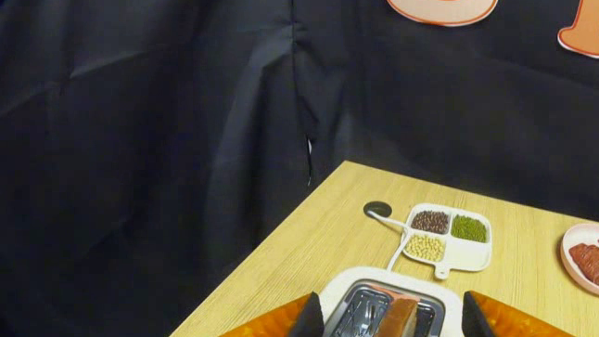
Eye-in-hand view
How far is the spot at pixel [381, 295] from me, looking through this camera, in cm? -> 22.2 centimeters.
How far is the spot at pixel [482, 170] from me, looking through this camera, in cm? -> 66.8 centimeters.
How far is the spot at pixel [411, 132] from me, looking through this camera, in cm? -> 77.4 centimeters.
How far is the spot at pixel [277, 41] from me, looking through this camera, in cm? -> 78.1 centimeters.
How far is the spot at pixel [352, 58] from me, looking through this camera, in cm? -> 79.6 centimeters.
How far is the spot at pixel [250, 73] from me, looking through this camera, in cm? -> 77.6 centimeters.
